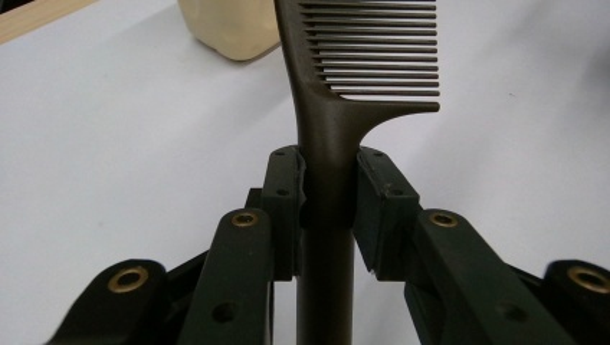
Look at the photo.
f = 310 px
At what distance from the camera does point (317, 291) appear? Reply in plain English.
Its depth is about 0.099 metres.
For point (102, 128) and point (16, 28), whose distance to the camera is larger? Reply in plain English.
It would be point (16, 28).
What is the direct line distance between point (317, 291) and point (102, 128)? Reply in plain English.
Estimated: 0.211 metres.
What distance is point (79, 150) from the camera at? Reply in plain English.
The depth is 0.217 metres.
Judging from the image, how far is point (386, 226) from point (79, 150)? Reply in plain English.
~0.227 metres
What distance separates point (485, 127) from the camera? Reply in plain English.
Around 0.232 metres.
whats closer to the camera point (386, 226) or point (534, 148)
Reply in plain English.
Point (386, 226).
